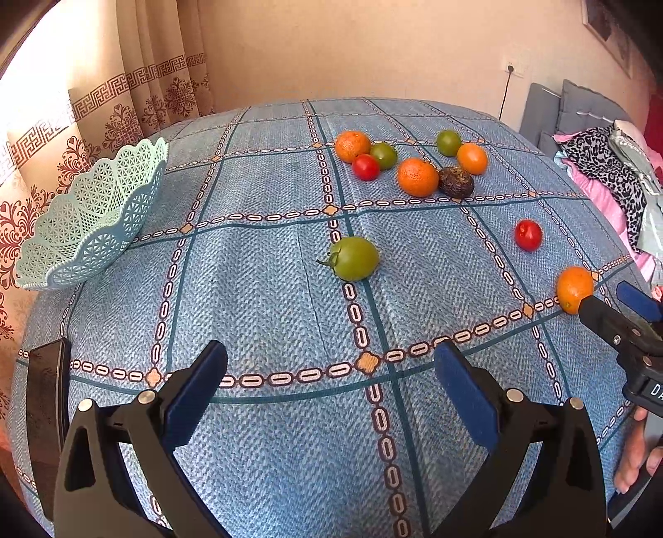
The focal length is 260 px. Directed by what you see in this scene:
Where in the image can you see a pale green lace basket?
[89,219]

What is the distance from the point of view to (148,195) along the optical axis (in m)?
0.158

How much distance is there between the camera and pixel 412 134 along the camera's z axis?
1.021 feet

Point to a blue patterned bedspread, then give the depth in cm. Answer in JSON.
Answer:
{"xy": [265, 315], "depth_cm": 15.0}

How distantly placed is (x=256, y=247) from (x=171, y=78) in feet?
2.504

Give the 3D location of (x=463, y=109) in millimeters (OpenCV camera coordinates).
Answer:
(314, -376, 443)

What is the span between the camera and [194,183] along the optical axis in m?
0.243

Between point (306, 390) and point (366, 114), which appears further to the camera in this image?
point (366, 114)

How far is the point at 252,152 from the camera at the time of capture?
0.276 m

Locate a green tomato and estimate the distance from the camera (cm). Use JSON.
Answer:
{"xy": [354, 259], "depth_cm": 15.0}

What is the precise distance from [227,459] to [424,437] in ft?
0.328

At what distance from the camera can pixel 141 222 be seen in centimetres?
17.0

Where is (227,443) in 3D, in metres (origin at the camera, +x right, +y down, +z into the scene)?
(-0.051, 0.087, 0.100)

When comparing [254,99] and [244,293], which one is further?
[254,99]

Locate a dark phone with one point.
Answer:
[44, 414]

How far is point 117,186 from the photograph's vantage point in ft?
0.738

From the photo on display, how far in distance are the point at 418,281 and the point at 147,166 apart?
304mm

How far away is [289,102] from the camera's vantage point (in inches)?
17.76

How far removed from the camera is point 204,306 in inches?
5.78

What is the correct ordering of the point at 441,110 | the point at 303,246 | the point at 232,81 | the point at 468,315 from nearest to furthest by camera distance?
the point at 468,315 → the point at 303,246 → the point at 441,110 → the point at 232,81

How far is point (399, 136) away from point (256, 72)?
0.920 metres
